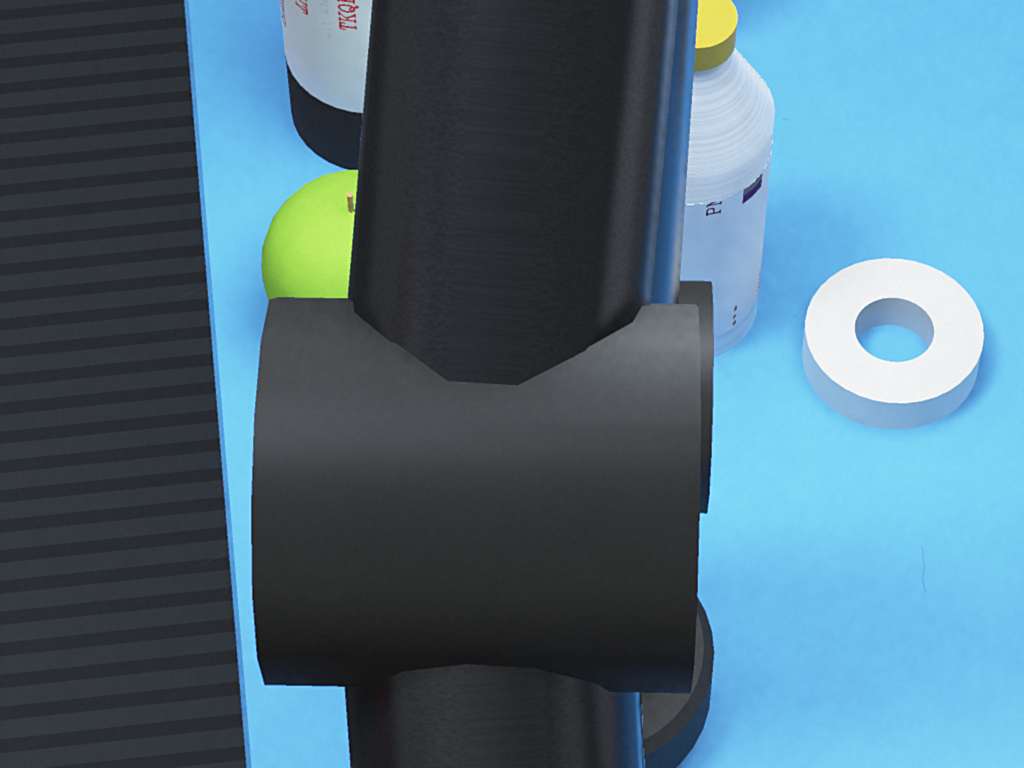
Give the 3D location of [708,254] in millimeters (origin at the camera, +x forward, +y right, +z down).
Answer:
(1264, 76, -50)

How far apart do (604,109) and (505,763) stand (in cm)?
12.7

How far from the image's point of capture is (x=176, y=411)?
2.06 m

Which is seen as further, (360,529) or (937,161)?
(937,161)

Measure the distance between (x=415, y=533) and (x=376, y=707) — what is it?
47mm

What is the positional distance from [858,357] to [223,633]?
756mm

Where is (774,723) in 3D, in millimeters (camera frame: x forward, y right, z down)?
(1229, 99, 127)

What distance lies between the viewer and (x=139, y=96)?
2.21 meters

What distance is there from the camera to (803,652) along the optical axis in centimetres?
124.6

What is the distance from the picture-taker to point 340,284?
127.4 centimetres

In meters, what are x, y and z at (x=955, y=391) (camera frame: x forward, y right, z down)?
(1.296, 0.176, 0.003)

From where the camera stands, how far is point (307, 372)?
61.7 centimetres

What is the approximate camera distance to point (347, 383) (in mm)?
616

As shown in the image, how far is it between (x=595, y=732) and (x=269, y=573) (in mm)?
74

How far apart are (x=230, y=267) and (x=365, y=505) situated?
753 millimetres

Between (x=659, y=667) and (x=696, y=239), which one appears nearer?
(x=659, y=667)

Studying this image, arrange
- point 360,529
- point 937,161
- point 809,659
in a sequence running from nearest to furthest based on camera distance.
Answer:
point 360,529 → point 809,659 → point 937,161

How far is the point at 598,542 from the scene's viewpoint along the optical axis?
60.9 cm

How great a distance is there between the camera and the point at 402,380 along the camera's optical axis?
616mm

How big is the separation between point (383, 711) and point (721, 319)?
26.80 inches

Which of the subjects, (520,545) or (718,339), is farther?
(718,339)

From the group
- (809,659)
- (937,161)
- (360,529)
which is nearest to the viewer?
(360,529)

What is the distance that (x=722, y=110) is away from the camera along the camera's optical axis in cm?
121.3
